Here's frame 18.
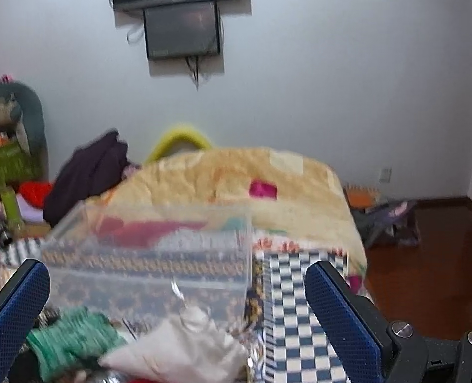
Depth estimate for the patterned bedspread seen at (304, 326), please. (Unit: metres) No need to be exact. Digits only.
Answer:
0.3
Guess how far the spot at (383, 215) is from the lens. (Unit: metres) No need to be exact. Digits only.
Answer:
1.5
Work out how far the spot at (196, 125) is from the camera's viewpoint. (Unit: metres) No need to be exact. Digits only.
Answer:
1.7
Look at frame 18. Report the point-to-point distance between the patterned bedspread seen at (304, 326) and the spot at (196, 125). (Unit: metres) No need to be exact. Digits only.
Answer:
1.5
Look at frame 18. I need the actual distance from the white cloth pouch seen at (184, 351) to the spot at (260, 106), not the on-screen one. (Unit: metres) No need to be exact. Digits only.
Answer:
1.6
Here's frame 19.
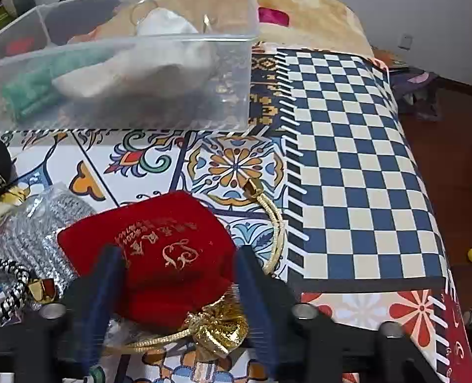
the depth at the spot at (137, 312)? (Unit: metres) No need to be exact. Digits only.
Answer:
0.1
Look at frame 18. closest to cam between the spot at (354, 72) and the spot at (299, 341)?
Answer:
spot at (299, 341)
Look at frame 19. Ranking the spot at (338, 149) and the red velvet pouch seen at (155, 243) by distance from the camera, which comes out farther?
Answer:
spot at (338, 149)
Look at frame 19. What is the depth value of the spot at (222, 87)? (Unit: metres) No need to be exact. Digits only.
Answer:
0.2
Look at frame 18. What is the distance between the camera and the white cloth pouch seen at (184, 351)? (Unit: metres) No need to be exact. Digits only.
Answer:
0.2
